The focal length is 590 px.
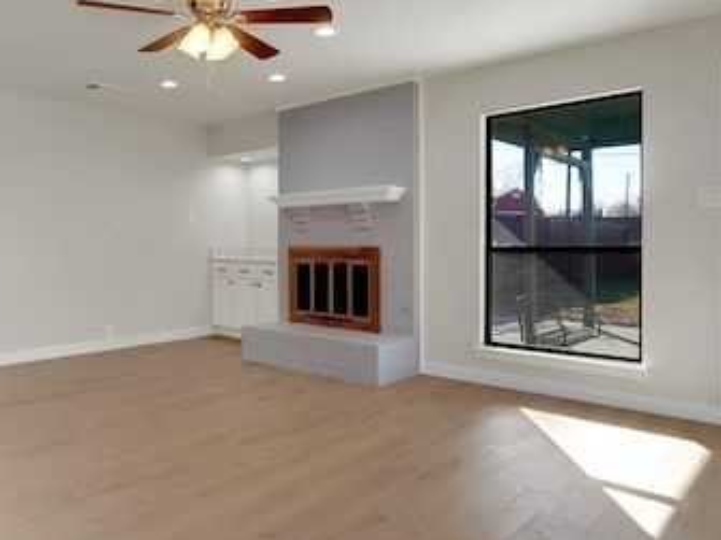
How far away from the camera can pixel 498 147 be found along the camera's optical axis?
16.4ft

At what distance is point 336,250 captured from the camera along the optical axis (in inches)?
224

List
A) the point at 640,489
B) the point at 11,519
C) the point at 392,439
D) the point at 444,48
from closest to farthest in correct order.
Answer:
1. the point at 11,519
2. the point at 640,489
3. the point at 392,439
4. the point at 444,48

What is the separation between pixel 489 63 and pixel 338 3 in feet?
5.90

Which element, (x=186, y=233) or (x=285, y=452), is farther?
(x=186, y=233)

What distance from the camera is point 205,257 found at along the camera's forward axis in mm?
7052

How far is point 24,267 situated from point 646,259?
514cm

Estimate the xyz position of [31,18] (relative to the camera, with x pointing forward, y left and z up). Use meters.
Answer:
(3.32, 2.03, 1.55)

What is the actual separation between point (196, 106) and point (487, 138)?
114 inches

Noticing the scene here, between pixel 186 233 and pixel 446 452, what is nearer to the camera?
pixel 446 452

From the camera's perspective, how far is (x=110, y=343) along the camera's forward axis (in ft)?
19.7

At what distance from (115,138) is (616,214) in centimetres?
473

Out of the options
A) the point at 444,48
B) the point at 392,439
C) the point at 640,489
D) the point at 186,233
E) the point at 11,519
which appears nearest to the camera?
the point at 11,519

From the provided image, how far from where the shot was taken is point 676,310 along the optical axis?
13.8ft

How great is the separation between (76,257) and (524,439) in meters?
4.44

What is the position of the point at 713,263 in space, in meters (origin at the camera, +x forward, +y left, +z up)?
(4.06, -2.15, 0.06)

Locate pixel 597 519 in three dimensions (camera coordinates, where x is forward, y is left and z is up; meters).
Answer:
(2.63, -0.93, -1.00)

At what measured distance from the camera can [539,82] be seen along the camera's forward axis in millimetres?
4606

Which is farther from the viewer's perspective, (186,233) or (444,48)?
(186,233)

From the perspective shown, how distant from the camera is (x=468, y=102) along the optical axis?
4959 mm

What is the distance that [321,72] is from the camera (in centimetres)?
477

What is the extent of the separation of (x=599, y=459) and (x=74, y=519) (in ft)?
8.43

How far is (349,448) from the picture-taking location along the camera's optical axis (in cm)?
333
